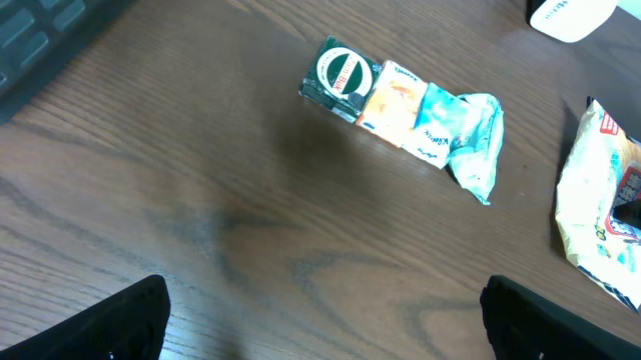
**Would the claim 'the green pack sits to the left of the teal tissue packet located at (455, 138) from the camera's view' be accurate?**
yes

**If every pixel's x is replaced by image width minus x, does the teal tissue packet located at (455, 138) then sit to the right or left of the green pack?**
left

